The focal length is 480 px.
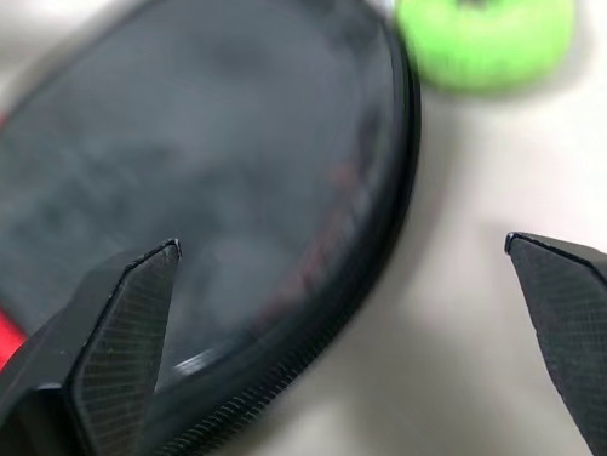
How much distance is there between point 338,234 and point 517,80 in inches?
2.99

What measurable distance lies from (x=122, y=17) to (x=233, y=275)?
0.516 ft

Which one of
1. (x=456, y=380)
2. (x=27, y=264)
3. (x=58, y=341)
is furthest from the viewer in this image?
(x=27, y=264)

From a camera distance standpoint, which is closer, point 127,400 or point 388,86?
point 127,400

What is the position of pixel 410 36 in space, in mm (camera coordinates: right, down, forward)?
(34, -60, 149)

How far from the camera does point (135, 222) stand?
0.153 m

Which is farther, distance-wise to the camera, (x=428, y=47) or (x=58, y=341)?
(x=428, y=47)

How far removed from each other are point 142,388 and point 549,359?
0.073 m

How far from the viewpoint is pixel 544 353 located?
3.63 inches

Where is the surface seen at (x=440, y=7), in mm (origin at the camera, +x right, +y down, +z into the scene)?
(42, -68, 145)

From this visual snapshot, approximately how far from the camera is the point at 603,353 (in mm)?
74

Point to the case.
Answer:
[189, 140]

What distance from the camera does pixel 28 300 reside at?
0.148 m

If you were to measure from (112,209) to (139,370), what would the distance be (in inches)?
3.74

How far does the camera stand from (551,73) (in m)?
0.147

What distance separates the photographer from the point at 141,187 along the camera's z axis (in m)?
0.160

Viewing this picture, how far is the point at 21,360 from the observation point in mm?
62

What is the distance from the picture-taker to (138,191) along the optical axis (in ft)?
0.524
